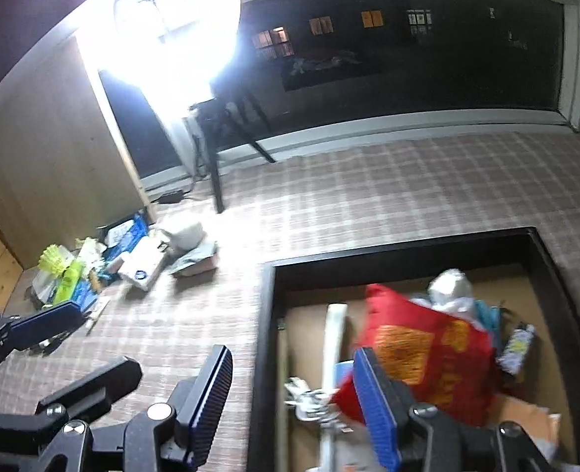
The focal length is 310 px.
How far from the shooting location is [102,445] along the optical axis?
0.055 m

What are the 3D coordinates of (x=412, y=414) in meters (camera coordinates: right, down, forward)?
(0.034, 0.048, 0.068)

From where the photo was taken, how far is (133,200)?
523mm

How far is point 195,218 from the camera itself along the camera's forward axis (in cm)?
45.8

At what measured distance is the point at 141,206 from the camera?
52.9 cm

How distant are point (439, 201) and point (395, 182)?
79mm

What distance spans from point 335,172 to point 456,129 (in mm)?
275

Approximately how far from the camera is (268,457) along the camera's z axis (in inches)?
8.22

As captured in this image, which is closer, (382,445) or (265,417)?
(382,445)

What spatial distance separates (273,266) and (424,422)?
0.269 meters

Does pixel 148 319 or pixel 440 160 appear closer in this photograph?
pixel 148 319

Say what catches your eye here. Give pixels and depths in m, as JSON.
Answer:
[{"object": "shallow black-rimmed tray", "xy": [264, 365], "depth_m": 0.252}, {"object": "plaid tablecloth", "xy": [390, 181], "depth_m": 0.449}, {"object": "red packet", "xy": [435, 355], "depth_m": 0.170}]

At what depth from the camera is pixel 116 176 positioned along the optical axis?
1.632 feet

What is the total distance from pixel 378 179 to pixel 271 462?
16.02 inches

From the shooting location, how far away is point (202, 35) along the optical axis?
366 mm

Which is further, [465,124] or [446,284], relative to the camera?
[465,124]

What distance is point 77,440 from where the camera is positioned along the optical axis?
51 mm

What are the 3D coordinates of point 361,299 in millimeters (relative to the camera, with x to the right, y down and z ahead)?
(78, 67, 320)
